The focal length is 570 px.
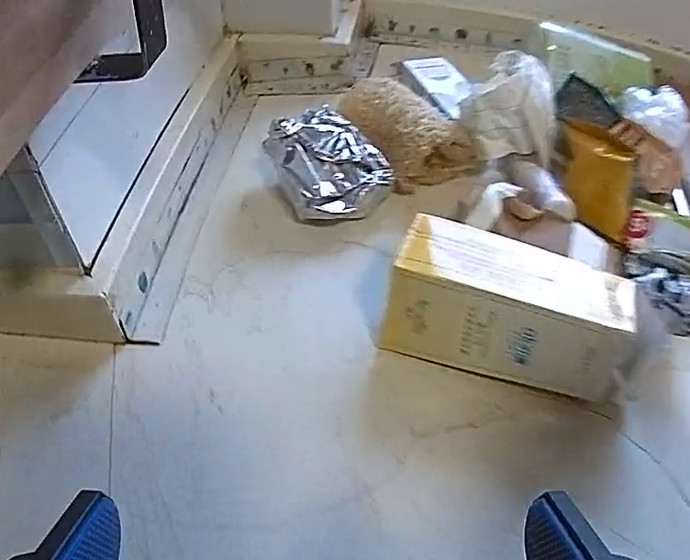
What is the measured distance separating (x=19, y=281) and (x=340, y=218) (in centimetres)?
18.9

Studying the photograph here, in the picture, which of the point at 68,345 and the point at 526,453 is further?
the point at 68,345

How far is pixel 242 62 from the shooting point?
435 mm

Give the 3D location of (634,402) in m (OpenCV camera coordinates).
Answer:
(0.155, 0.061, 0.269)

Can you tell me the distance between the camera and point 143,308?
0.298 meters

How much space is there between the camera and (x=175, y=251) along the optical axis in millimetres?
325

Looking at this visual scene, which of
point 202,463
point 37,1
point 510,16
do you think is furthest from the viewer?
point 510,16

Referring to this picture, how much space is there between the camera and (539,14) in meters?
0.481

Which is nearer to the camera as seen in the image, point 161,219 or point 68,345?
point 68,345

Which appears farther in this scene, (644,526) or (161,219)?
(161,219)

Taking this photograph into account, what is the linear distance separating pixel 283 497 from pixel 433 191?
0.217 metres

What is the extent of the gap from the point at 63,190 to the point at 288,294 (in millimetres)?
132

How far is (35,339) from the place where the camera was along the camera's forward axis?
286mm

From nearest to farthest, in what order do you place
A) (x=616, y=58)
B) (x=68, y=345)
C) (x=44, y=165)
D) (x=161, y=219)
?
(x=44, y=165), (x=68, y=345), (x=161, y=219), (x=616, y=58)

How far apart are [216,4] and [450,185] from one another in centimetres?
22.8

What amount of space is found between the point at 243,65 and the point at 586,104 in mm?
267

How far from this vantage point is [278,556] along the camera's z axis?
0.218 metres

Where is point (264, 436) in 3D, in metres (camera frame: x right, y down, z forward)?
(-0.037, 0.072, 0.255)

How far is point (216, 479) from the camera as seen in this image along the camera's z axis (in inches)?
9.45

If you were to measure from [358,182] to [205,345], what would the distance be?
129 mm

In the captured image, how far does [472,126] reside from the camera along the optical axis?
0.339 meters

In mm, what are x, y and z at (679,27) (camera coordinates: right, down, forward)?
(333, -261, 456)

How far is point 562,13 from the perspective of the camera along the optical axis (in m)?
0.475
